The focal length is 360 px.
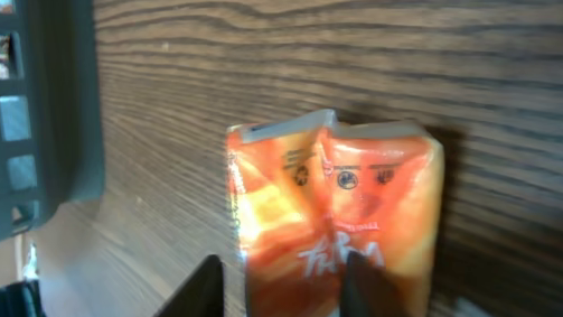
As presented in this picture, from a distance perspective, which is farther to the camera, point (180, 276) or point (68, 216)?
point (68, 216)

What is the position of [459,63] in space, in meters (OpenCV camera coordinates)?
(0.041, -0.022, 0.083)

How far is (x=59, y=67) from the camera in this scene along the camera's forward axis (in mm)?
226

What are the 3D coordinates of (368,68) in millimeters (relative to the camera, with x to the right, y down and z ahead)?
(24, -25, 101)

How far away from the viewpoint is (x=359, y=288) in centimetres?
7.6

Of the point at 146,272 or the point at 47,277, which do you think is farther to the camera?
the point at 47,277

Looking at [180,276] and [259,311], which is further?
[180,276]

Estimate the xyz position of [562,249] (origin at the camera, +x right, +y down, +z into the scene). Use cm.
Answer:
(5.8, 1.9, 7.5)

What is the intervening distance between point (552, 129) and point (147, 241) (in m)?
0.22

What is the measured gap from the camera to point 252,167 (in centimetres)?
8.3

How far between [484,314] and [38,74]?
0.25 metres

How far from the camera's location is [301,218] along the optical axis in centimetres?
8.5

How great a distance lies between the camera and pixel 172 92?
0.18 metres

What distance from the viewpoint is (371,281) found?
79mm

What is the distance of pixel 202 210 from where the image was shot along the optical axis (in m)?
0.18

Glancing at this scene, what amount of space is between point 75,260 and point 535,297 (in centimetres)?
40.7

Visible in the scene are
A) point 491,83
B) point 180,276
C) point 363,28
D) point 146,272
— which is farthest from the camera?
point 146,272

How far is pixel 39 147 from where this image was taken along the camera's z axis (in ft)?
0.73

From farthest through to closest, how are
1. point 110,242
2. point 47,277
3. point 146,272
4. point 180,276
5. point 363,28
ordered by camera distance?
point 47,277 → point 110,242 → point 146,272 → point 180,276 → point 363,28

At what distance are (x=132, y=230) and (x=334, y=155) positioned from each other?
20.6 centimetres

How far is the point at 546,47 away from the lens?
7.1 cm

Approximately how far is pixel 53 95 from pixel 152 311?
154 millimetres
